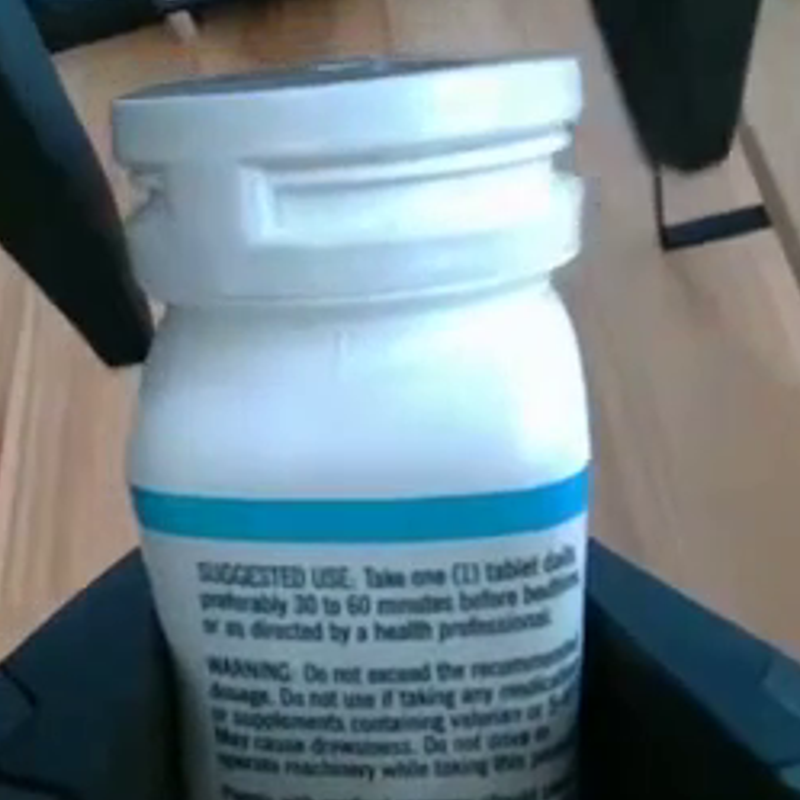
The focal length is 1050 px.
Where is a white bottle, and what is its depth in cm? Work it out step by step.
Position in the image: (358, 464)
Endpoints: (143, 525), (583, 513)
Size in pixels = sqrt((583 - 143)^2 + (525 - 513)^2) = 440 px
Physical size ≈ 3.3 cm
Depth = focal length * physical size / size in pixels = 1050 * 3.3 / 440 = 7.9 cm
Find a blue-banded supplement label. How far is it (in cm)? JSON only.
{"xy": [374, 618], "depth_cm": 7.6}
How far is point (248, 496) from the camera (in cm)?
7.5
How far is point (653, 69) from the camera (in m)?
0.095
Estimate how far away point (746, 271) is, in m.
0.373
